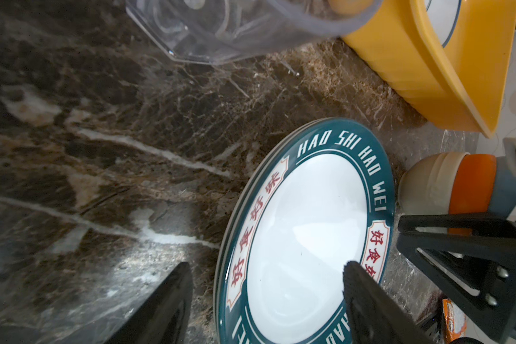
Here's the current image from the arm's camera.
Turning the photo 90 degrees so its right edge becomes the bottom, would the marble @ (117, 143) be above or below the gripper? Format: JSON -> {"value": "above"}
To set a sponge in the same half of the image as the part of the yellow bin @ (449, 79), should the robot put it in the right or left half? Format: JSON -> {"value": "right"}
